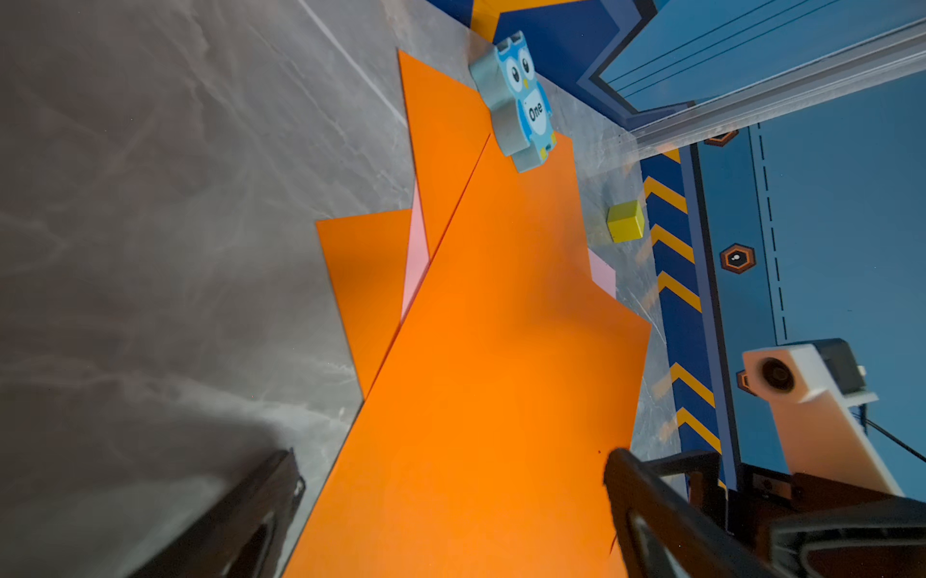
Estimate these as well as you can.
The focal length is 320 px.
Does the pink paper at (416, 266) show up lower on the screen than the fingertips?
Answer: no
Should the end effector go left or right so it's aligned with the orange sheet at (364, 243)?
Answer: left
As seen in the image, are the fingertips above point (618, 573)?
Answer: yes
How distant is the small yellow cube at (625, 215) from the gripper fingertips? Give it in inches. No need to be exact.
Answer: 13 inches
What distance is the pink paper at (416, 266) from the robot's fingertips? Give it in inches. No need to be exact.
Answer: 3 inches
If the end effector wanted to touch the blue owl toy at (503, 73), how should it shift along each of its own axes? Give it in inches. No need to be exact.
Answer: 1 inch to the right / 4 inches up / 6 inches forward
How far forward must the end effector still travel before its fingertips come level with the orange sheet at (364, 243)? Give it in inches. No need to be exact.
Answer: 2 inches
